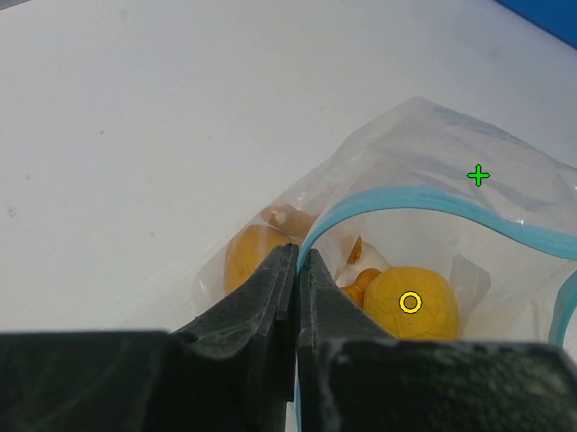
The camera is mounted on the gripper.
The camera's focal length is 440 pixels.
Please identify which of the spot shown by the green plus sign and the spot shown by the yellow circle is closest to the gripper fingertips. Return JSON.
{"result": "spot shown by the yellow circle"}
